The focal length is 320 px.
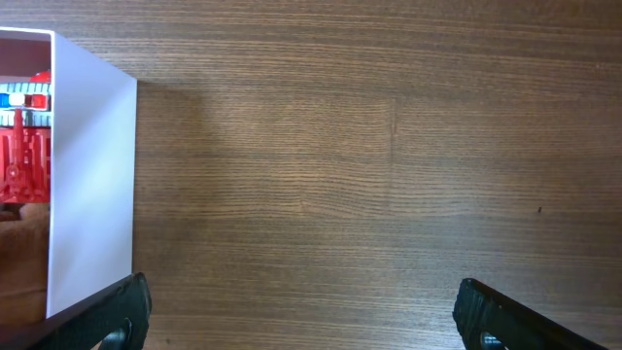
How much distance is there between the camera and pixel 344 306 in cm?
27.0

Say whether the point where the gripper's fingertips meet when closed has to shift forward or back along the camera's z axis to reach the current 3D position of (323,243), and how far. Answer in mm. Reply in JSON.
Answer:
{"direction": "forward", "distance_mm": 175}

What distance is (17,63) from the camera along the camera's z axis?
239 mm

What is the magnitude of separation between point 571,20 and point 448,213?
20.4cm

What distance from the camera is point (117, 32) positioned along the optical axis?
26.3 centimetres

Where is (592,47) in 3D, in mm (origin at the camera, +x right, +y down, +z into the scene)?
(253, -113, 279)

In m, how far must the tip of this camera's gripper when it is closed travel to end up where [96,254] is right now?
0.182

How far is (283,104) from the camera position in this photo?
26.8 centimetres

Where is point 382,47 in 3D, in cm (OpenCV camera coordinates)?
(6.4, -10.9, 27.1)

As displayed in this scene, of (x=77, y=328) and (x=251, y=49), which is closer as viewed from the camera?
(x=77, y=328)

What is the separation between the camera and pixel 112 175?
0.227 metres

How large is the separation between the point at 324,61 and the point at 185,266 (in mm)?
210

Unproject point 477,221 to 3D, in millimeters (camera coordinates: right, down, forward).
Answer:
(148, 41, 274)

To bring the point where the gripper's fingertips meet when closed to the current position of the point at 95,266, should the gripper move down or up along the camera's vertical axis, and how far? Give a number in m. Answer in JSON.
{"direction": "down", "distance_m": 0.027}

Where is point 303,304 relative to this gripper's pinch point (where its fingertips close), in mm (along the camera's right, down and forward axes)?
(-4, 77, 174)

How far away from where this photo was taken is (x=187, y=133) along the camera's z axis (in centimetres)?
26.5

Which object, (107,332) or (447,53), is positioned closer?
(107,332)

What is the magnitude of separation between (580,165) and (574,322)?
0.457 ft

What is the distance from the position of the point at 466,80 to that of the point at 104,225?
308 mm

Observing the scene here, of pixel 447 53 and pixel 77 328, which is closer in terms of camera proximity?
pixel 77 328

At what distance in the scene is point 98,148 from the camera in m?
0.209

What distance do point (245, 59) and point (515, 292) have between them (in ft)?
1.019

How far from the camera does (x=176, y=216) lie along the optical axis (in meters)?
0.265

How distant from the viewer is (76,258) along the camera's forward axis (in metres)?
0.188

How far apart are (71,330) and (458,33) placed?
0.317 m
